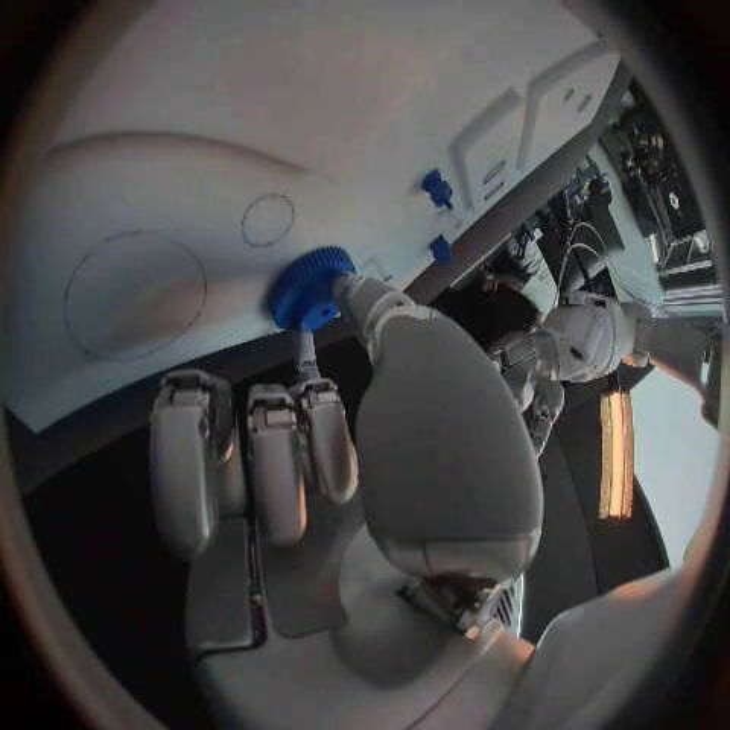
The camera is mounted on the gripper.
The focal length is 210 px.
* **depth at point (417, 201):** 12 centimetres
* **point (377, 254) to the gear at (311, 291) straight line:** 7 centimetres
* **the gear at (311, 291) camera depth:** 12 centimetres
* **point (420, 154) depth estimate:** 8 centimetres
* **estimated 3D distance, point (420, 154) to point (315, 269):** 8 centimetres
